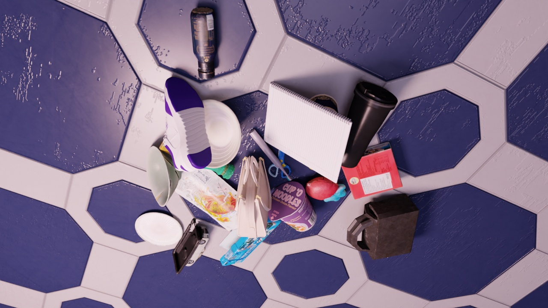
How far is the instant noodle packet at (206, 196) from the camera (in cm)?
118.6
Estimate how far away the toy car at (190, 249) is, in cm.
130.9
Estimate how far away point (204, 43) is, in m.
0.88
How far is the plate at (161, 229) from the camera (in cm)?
130.0
